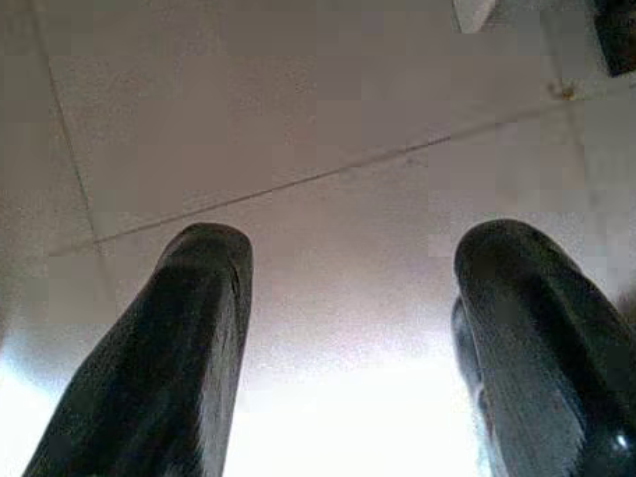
Prompt: Estimate the real-world distance between the point at (x=57, y=92) and the point at (x=257, y=396). Use inches. Return JSON.
Response: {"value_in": 16.1}

Prompt: Distance, the point at (x=629, y=7) to the point at (x=599, y=116), in inches? Return JSON.
Response: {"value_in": 4.4}

Prompt: What's the depth to the point at (x=629, y=7), in inches? Return JSON.
Response: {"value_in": 22.0}

Prompt: What depth does the camera see the point at (x=332, y=247) at, in inches? Return JSON.
Response: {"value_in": 24.8}

